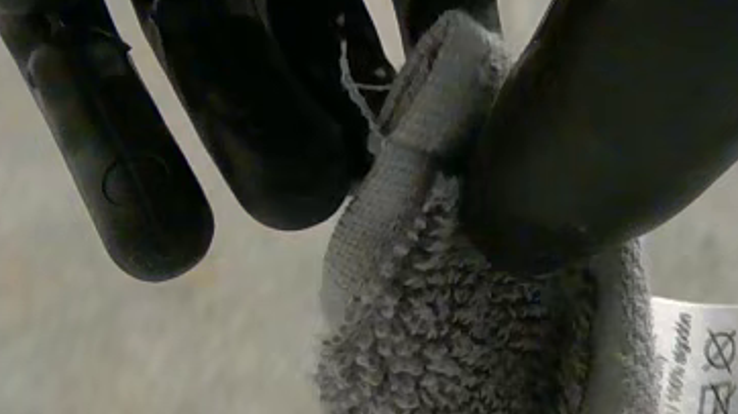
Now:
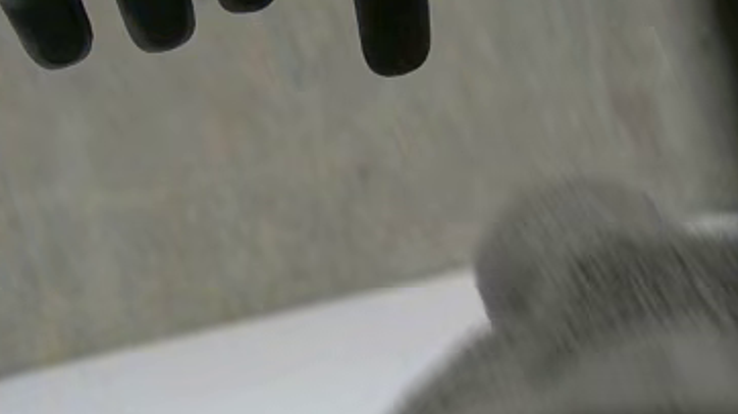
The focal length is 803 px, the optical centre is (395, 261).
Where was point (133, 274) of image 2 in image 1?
out of view
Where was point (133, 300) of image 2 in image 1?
out of view
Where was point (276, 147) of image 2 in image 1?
out of view
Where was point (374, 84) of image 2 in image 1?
out of view
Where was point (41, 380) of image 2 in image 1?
out of view
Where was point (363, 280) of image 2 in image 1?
out of view
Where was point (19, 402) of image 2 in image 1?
out of view
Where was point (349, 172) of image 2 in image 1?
out of view
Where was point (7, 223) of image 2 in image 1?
out of view
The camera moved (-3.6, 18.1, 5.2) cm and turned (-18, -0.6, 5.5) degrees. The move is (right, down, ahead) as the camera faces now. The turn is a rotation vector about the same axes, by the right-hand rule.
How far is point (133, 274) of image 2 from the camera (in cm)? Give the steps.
Same point in image 1: out of view, so can't triangulate
Estimated depth ≈ 62.8 cm
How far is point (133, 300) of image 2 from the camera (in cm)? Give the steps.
Same point in image 1: out of view, so can't triangulate
Estimated depth ≈ 63.2 cm
